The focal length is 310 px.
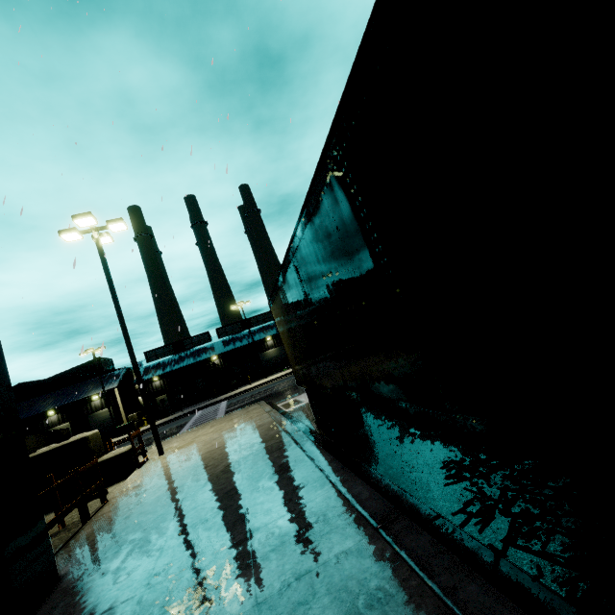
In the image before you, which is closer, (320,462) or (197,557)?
(197,557)

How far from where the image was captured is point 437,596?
217cm

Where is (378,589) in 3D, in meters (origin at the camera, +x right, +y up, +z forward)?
(0.55, -2.21, 2.41)

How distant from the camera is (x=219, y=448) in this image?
31.0 feet

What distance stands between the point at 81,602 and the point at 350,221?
5591mm

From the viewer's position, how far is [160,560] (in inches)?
161

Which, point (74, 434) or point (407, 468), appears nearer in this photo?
point (407, 468)

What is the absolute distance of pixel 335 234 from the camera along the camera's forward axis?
351 cm

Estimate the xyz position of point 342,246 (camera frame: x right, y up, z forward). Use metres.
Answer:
(0.39, 0.68, 3.45)

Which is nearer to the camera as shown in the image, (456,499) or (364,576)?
(364,576)

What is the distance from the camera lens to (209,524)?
4.61m

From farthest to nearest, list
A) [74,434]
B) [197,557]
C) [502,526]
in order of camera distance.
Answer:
[74,434] > [197,557] > [502,526]

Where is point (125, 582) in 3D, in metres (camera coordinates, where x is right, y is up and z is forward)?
(-2.30, -3.47, 3.88)

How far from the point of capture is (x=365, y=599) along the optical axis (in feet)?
7.78

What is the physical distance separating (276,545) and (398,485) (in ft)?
5.91

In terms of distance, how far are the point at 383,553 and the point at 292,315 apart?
4.96 metres

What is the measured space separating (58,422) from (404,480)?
4971 cm

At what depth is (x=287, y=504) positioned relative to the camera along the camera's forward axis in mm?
4305

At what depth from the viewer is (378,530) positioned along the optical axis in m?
3.06

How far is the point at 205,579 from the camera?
11.0 feet

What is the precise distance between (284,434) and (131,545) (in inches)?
155

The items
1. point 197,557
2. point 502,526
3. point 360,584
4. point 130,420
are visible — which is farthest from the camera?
point 130,420

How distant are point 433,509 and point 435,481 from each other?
1.87ft
